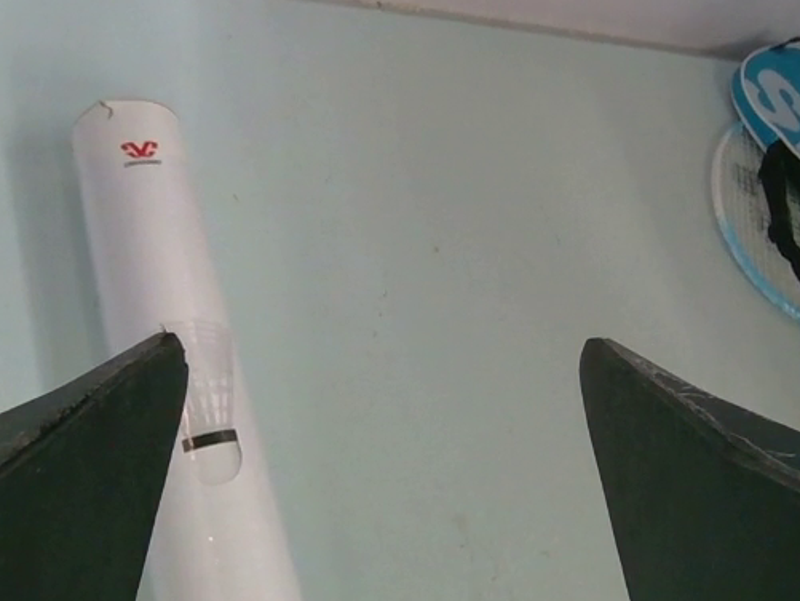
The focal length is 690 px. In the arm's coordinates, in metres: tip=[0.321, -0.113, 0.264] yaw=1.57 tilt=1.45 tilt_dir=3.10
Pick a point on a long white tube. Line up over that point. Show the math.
Long white tube: pixel (221, 568)
Spot straight below the gripper: (257, 534)
Offset right in the image ≈ -0.015 m
Offset up in the image ≈ -0.015 m
Image right, in the arm's axes = (cos(yaw), sin(yaw)) = (cos(1.57), sin(1.57)) = (0.001, 1.000)
Image up, in the arm's axes = (-sin(yaw), cos(yaw)) = (-1.000, 0.001)
Move = offset right × image right + offset up × image up = -0.015 × (0.001, 1.000) + (-0.015) × (-1.000, 0.001) = (0.015, -0.015) m
New position = tip + move = (0.321, -0.113) + (0.015, -0.015) = (0.336, -0.128) m
Length of the move = √(0.015² + (-0.015)²) = 0.021 m
Lined up before the move (within 0.02 m)? 0.021 ≥ 0.02, so no
